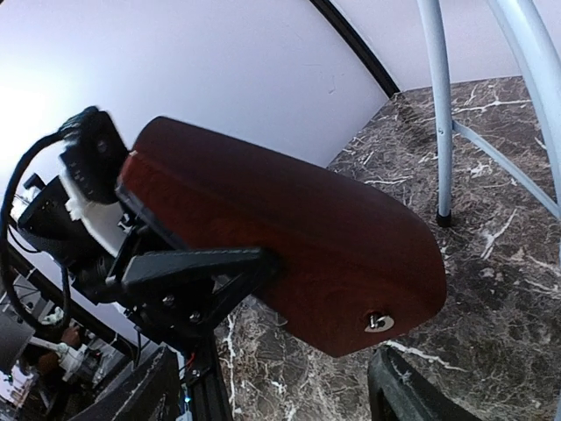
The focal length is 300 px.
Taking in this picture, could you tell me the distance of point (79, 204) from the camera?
158 mm

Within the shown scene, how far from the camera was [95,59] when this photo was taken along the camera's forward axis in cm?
54.6

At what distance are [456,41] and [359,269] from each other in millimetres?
581

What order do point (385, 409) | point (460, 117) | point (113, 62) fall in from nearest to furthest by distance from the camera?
point (385, 409) < point (460, 117) < point (113, 62)

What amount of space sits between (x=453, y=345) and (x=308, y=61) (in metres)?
0.691

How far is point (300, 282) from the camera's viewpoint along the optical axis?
159 millimetres

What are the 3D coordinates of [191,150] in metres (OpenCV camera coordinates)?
(-0.039, -0.029, 0.140)

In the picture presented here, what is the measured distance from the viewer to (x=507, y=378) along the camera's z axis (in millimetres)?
157

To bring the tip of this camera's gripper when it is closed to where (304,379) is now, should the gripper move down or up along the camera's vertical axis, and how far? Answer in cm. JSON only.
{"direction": "down", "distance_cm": 14.2}

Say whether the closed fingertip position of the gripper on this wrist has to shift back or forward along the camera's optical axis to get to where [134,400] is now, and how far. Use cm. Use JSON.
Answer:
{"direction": "back", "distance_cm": 3.1}

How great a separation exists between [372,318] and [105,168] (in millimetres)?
182

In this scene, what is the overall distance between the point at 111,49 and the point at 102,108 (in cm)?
14.1

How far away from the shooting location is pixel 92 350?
37.35 inches

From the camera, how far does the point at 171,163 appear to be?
132 mm

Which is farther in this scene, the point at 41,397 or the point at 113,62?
the point at 41,397

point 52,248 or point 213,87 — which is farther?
point 213,87

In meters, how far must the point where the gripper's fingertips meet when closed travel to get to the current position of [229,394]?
0.353

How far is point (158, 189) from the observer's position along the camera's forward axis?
0.445 feet

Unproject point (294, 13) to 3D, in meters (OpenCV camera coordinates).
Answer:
(0.058, -0.507, 0.657)

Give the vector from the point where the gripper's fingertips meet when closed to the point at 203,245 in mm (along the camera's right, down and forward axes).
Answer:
(-36, -34, 59)

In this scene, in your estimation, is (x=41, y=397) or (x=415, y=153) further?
(x=41, y=397)

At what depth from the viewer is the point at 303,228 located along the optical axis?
0.140 metres

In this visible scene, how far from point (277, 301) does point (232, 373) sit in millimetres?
302

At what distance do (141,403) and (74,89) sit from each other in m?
0.717

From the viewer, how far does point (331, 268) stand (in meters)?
0.149

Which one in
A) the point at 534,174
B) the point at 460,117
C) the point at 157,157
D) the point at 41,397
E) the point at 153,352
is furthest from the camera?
the point at 41,397

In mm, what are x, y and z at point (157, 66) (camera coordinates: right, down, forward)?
(-261, -328, 593)
